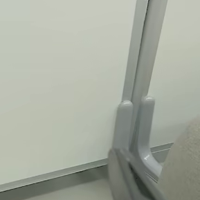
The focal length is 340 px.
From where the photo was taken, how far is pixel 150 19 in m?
0.79

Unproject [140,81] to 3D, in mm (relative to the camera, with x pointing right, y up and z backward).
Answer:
(93, 42, -841)

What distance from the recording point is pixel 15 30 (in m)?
0.61

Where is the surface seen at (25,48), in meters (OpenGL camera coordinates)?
(-0.138, 0.097, -0.639)

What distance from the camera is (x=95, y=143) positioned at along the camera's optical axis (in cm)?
83.3

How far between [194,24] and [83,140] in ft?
1.21

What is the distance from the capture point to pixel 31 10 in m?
0.62

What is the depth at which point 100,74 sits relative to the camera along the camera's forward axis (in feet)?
2.50

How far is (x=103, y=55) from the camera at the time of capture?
0.75 metres

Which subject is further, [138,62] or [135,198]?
[138,62]

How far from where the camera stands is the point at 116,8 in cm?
72.2

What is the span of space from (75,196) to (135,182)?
0.78 meters

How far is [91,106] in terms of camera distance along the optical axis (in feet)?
2.57

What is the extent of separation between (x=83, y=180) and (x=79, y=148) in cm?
13.3

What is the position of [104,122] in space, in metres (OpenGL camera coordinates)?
(0.011, -0.053, -0.826)

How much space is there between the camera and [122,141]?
85.4 cm

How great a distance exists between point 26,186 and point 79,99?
28.0 cm

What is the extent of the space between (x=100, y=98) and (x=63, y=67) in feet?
0.43

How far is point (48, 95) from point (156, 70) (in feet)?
0.93
